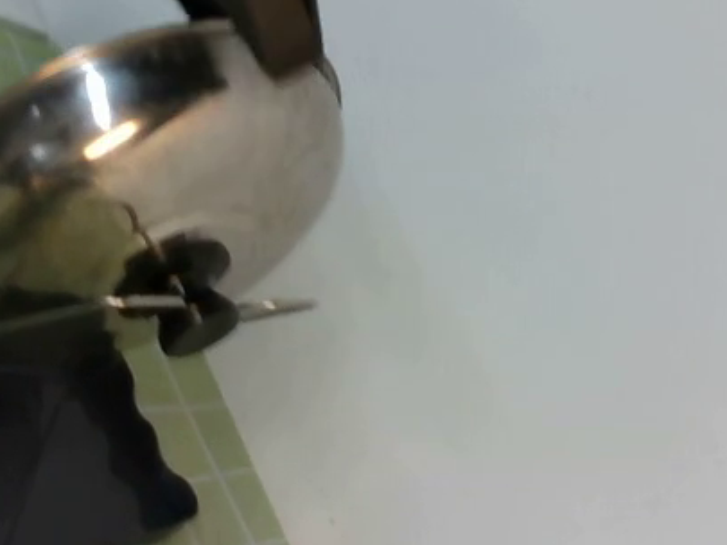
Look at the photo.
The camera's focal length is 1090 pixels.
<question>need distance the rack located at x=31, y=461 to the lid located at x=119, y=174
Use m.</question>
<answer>0.183 meters</answer>
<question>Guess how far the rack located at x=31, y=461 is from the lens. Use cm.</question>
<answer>52.2 centimeters</answer>
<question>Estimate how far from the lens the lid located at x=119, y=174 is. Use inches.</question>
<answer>16.1 inches</answer>
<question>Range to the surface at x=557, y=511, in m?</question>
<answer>0.537 meters</answer>
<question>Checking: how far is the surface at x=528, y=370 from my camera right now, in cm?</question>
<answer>55.4 centimeters</answer>
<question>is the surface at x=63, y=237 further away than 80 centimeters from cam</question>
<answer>no</answer>
